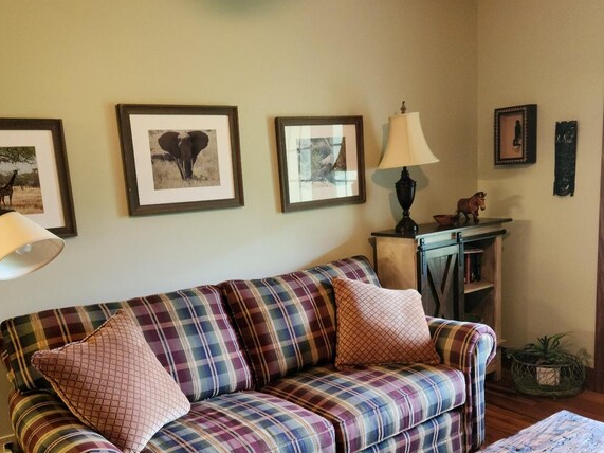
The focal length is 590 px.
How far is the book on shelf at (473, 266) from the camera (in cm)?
360.9
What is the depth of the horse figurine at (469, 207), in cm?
342.8
